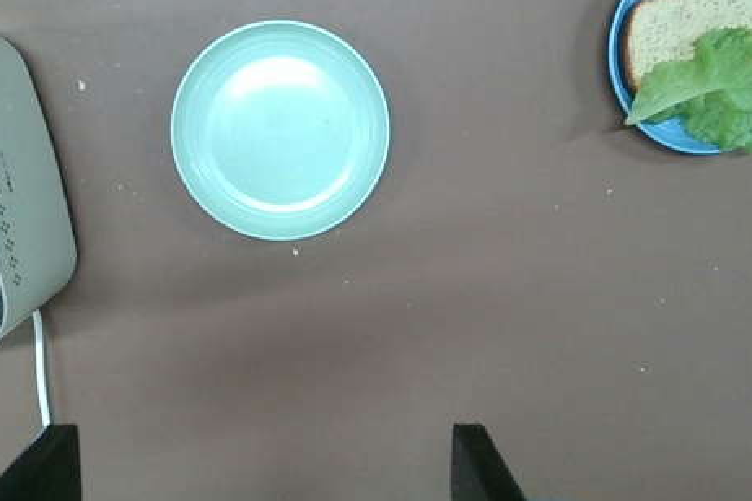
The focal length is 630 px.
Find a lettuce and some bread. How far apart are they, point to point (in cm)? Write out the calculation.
Lettuce: pixel (734, 95), depth ~ 56.8 cm
Bread: pixel (669, 20), depth ~ 57.7 cm
Difference in the image plane ~ 8.9 cm
Depth difference = 57.7 - 56.8 = 0.9 cm
Straight-line distance = sqrt(difference in the image plane**2 + depth difference**2) = sqrt(8.9**2 + 0.9**2) = 8.9 cm
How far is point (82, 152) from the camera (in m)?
0.59
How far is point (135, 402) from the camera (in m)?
0.63
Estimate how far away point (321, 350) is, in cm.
63.0
